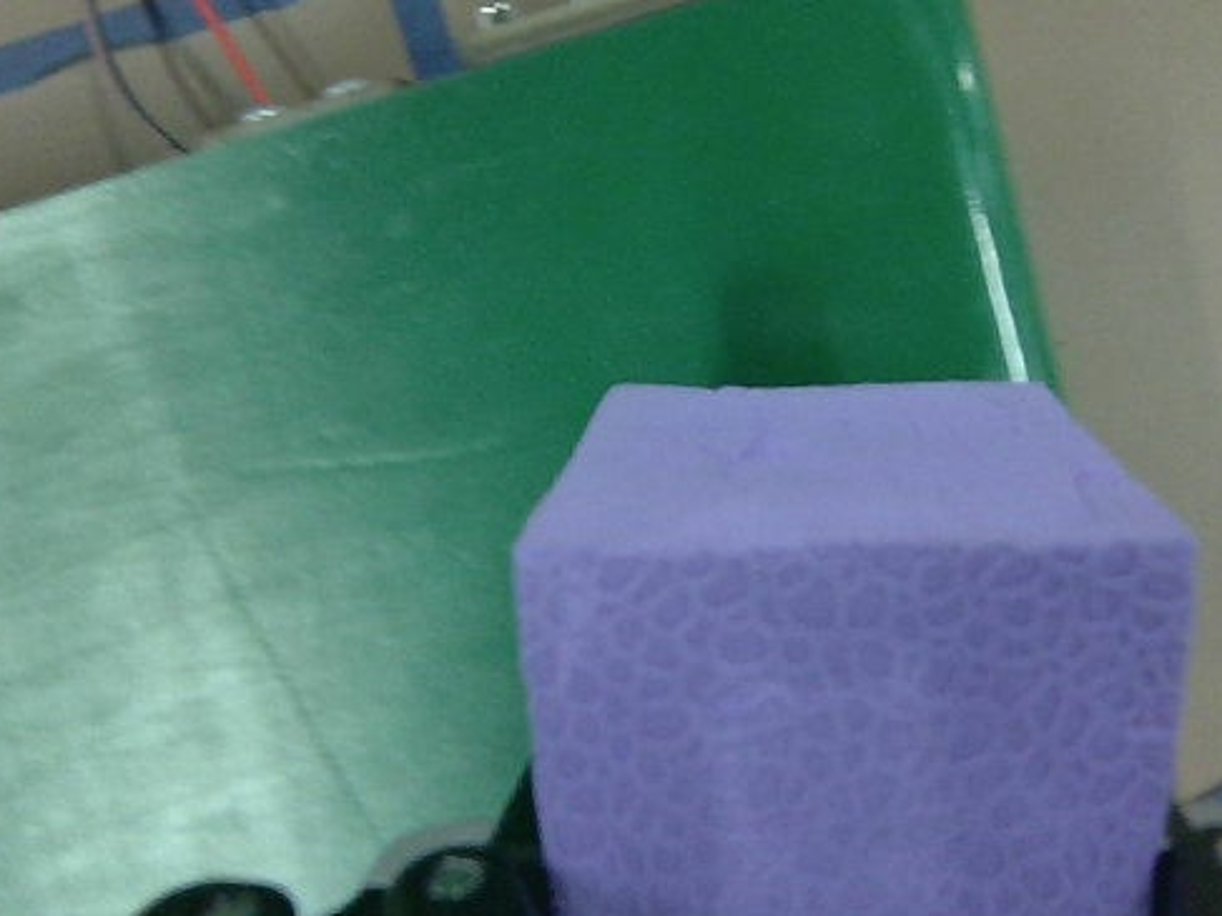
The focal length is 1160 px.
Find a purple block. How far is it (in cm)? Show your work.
Location: (854, 636)
Edge pixels: (525, 653), (1185, 653)
Apparent span = 1185 - 525 = 660 px
Real span ~ 6.1 cm
Depth = focal length * real span / apparent span = 1160 * 6.1 / 660 = 10.7 cm
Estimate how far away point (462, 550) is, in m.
0.188
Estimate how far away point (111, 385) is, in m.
0.184
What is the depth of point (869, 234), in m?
0.183
